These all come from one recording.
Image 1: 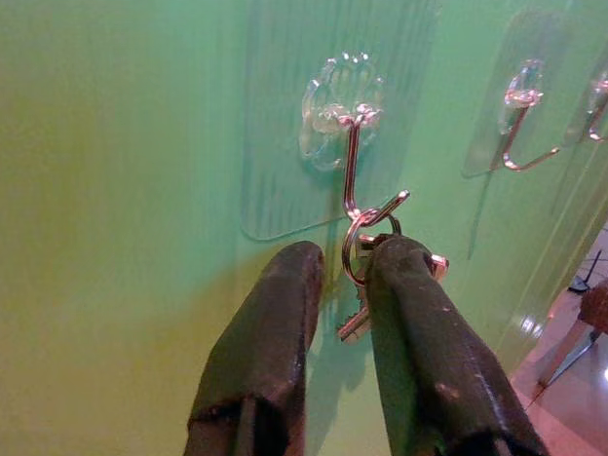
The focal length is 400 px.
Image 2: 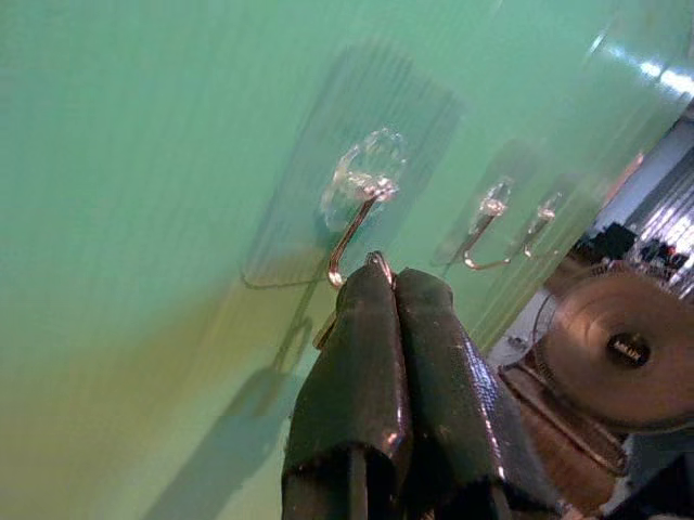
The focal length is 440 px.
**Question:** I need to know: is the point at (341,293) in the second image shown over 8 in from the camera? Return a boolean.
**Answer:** false

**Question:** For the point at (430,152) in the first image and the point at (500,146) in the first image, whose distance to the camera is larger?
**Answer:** the point at (500,146) in the first image

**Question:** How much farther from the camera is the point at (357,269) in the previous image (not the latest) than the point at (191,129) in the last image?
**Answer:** 2.1 in

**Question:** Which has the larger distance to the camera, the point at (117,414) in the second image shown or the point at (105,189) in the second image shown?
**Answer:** the point at (117,414) in the second image shown

